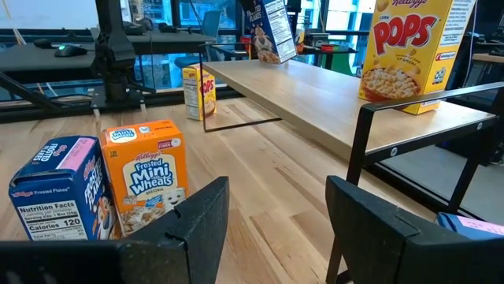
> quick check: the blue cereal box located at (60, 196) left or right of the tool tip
Left.
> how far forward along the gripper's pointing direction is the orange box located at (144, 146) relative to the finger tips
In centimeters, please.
Roughly 13.3 centimeters.
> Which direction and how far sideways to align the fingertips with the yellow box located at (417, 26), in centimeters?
Right by 13.7 centimeters.
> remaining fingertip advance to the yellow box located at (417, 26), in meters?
Roughly 0.160 meters.
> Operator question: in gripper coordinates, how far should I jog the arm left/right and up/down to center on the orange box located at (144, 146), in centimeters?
Left by 12.0 centimeters; down by 3.4 centimeters.
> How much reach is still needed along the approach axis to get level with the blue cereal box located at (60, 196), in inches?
Roughly 2.6 inches.
